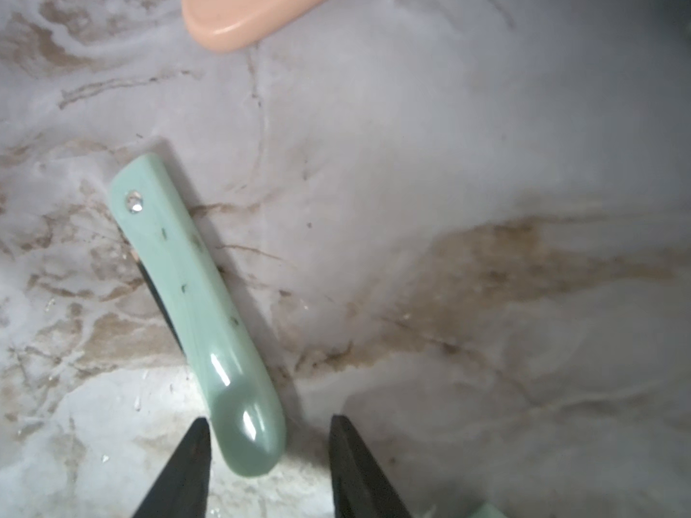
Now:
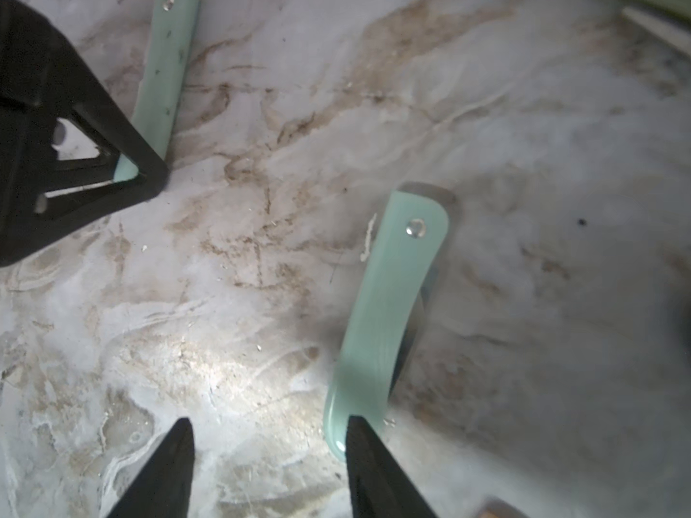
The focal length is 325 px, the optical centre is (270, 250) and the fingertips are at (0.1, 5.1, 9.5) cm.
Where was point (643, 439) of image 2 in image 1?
out of view
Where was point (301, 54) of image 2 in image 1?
[336, 253]
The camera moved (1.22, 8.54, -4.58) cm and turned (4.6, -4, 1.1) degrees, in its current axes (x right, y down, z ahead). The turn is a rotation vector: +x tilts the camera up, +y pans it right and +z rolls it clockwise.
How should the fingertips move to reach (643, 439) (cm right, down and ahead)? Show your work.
In image 1: out of view, so can't triangulate
Depth ≈ 10.0 cm
Right of the camera ≈ 11.5 cm
Down from the camera ≈ 5.4 cm
From the fingertips = (right, down, depth) - fingertips = (11.5, 5.4, 10.0) - (0.1, 5.1, 9.5) = (11.4, 0.3, 0.5) cm
If I closed now, would that point be between the fingertips? no
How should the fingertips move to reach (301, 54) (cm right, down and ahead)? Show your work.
In image 1: (336, 253)
Lens distortion: small
Corrected for the turn = (336, 253) rotated by (-4.6, 4, -1.1) degrees = (361, 278)
Disparity in y = 278 - 54 = 224 px
Pixels from centre = 278 - 250 = 28 px
Depth = (focal length × move down - pixels from centre × move ahead) / disparity = (325 × 8.54 - 28 × (-4.58)) / 224 = (2775.5 - (-128.24)) / 224 = 2903.74 / 224 = 13.0 cm
Right of the camera ≈ 1.2 cm
Down from the camera ≈ -7.3 cm
From the fingertips = (right, down, depth) - fingertips = (1.2, -7.3, 13.0) - (0.1, 5.1, 9.5) = (1.1, -12.4, 3.5) cm
If I closed now, would that point be between the fingertips? no
